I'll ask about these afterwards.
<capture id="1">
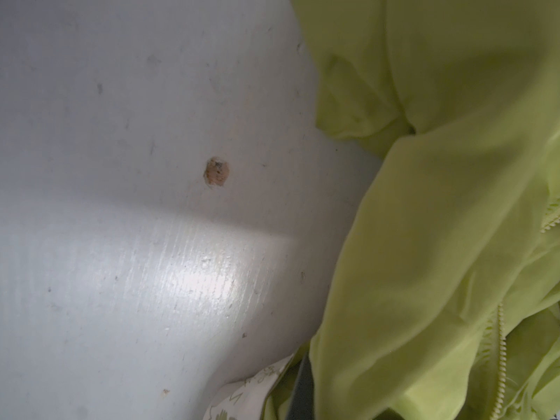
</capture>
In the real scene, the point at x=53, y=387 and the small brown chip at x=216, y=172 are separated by 12 cm, point to point.
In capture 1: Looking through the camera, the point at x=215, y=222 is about 12 cm away.
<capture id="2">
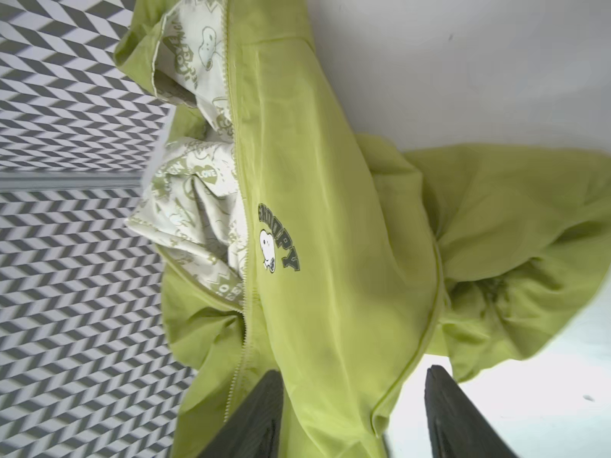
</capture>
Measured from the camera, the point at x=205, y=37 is 23 cm away.
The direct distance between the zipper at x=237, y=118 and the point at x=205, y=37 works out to 9 cm.
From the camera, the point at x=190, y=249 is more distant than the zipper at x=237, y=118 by 11 cm.
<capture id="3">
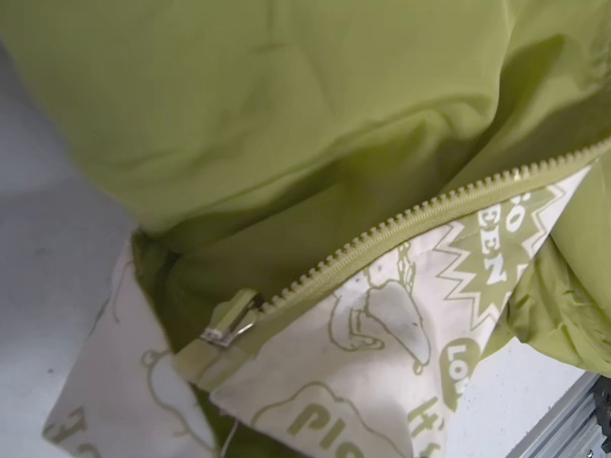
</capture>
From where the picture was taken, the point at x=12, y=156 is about 15 cm away.
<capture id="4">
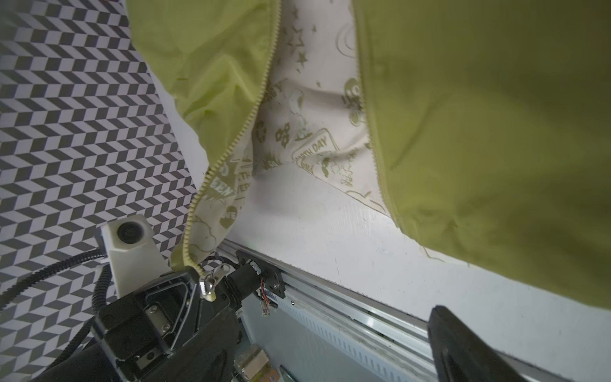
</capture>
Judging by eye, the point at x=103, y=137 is 55 cm from the camera.
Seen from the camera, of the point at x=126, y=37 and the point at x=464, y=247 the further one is the point at x=126, y=37.
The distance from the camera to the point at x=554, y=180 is 12 cm.
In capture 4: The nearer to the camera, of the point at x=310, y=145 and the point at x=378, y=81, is the point at x=378, y=81.
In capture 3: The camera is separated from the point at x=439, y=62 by 14 cm.
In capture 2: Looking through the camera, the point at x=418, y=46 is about 16 cm away.
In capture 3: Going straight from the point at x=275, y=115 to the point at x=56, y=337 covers 11 cm.
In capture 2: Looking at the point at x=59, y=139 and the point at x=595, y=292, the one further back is the point at x=59, y=139.
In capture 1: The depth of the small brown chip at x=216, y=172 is 11 cm.
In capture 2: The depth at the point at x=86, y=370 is 65 cm.
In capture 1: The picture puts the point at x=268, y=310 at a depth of 15 cm.
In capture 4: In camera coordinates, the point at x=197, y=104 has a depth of 27 cm.
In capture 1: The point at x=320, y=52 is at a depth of 11 cm.
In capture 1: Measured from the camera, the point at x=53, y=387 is 12 cm away.
